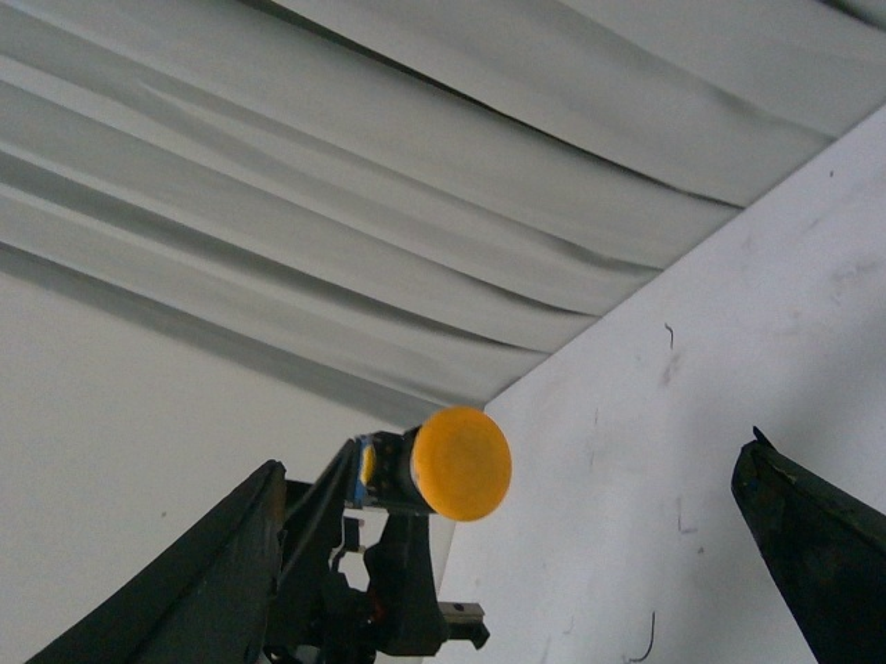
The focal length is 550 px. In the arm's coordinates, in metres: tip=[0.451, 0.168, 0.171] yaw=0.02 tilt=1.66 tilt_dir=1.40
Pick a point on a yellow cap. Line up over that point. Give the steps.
Yellow cap: pixel (460, 464)
Spot straight below the gripper: right of the image
Gap right in the image ~ -0.046 m
Gap up in the image ~ 0.083 m
Image right, in the arm's axes = (cos(yaw), sin(yaw)) = (cos(0.02), sin(0.02)) = (1.000, 0.020)
Image up, in the arm's axes = (-sin(yaw), cos(yaw)) = (-0.020, 1.000)
Move = gap right * image right + gap up * image up = -0.046 * (1.000, 0.020) + 0.083 * (-0.020, 1.000) = (-0.048, 0.082) m
Goal = tip + move = (0.451, 0.168) + (-0.048, 0.082) = (0.403, 0.250) m
Length of the move = sqrt((-0.048)**2 + 0.082**2) = 0.095 m
Lined up to begin with (within 0.02 m)? 0.095 >= 0.02, so no
